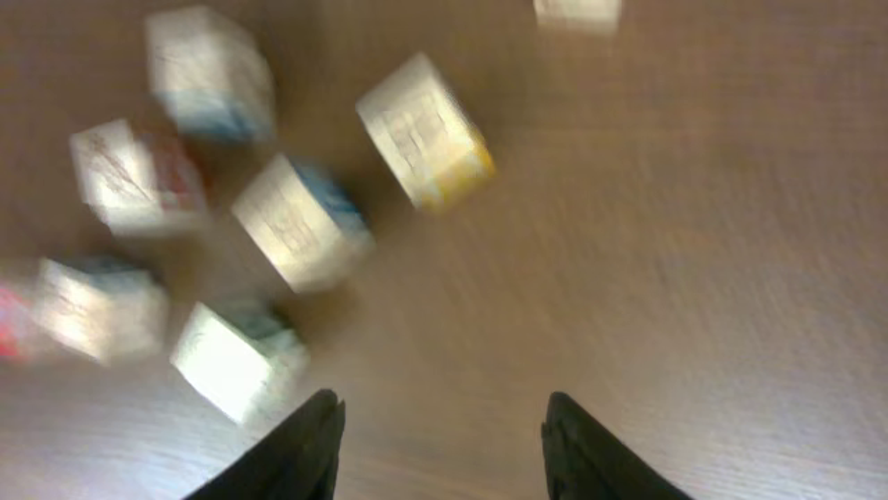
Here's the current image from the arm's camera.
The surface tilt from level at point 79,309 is 3 degrees.
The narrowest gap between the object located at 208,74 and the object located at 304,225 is 0.010 meters.
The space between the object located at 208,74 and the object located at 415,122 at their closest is 0.041 meters.
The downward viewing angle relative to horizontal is 76 degrees.
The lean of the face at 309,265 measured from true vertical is 28 degrees.
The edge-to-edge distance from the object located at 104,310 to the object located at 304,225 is 0.052 meters.
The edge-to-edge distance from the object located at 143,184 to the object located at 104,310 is 0.012 meters.
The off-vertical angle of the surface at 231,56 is 3 degrees.
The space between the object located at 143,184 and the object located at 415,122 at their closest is 0.083 meters.
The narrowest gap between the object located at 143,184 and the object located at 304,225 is 0.017 meters.
